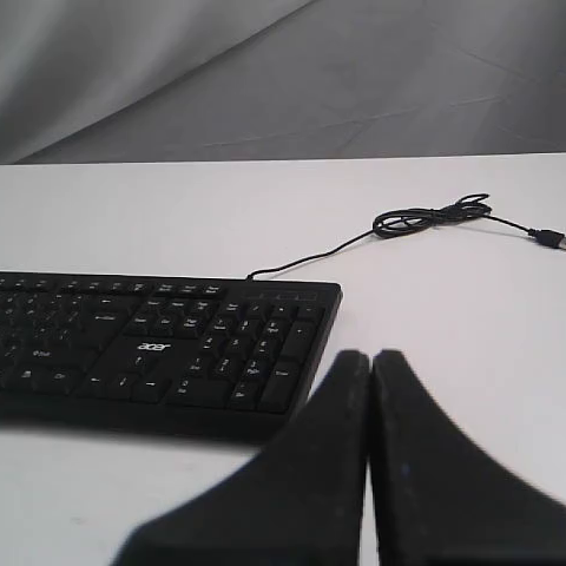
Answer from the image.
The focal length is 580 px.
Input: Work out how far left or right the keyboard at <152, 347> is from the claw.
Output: Left 0.142 metres
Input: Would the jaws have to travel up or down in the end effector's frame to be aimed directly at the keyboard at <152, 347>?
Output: Down
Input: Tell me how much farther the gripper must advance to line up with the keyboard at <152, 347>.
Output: Approx. 0.254 metres
